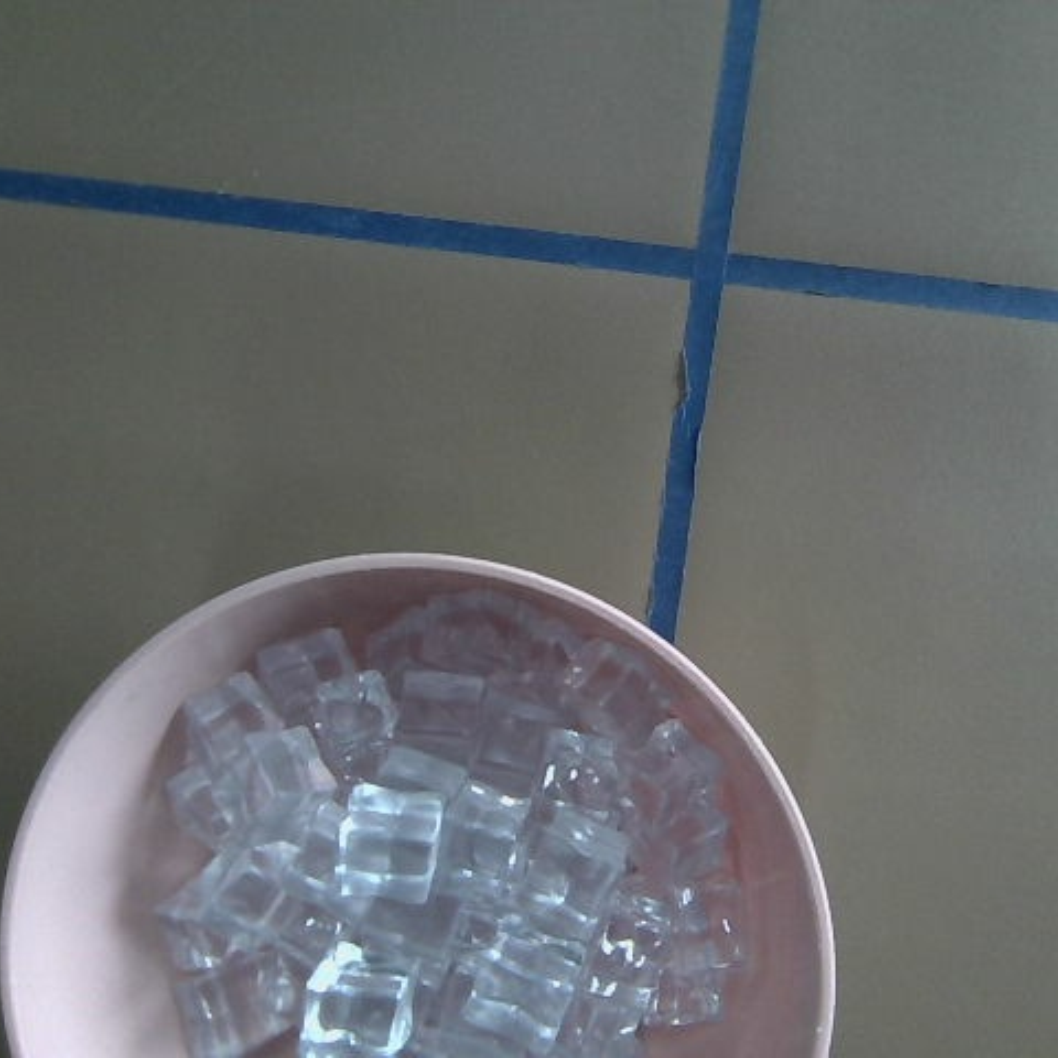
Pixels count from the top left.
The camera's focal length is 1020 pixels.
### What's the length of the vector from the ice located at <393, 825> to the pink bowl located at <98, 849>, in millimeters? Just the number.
83

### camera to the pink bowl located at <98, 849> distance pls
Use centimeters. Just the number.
27

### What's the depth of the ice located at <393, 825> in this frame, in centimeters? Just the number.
26

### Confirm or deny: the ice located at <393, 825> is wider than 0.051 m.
No.

